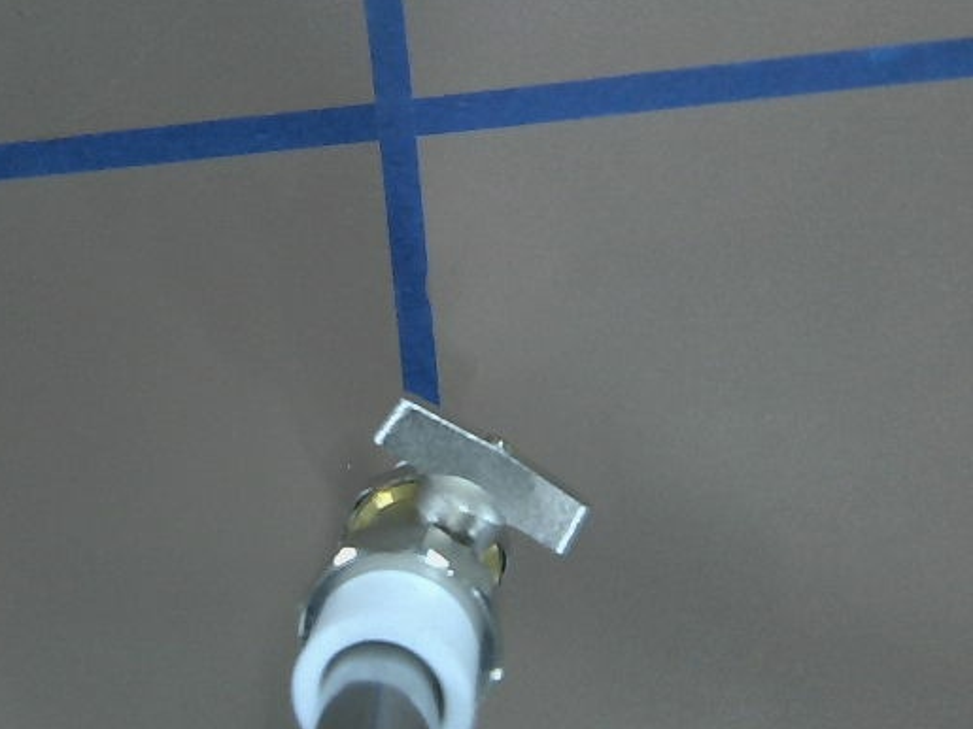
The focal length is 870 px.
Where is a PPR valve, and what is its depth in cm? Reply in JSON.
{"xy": [399, 660], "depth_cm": 16.3}
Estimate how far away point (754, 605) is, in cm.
24.5
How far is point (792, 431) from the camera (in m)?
0.237
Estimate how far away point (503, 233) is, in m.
0.234
